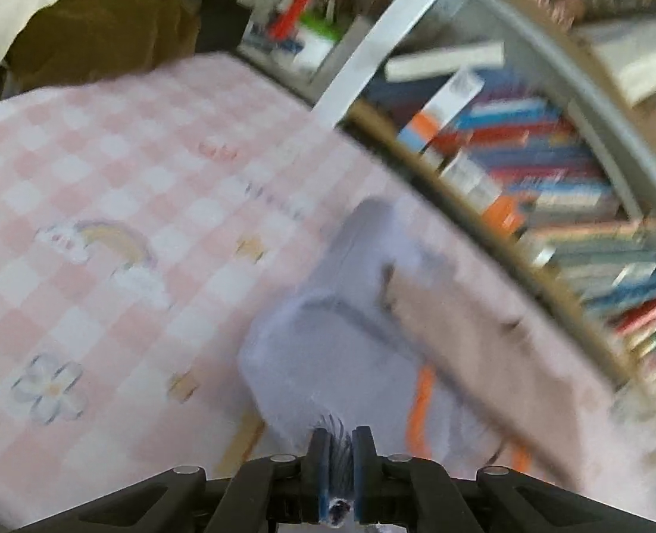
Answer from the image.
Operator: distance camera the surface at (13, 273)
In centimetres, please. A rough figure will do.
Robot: 22
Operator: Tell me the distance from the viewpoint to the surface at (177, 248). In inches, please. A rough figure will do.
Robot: 12
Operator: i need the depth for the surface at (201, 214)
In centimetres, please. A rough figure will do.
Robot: 34
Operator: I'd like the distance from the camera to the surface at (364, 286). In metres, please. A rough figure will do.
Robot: 0.36
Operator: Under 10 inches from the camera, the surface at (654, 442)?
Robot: No.
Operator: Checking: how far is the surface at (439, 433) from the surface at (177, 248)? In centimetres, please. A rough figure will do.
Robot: 23
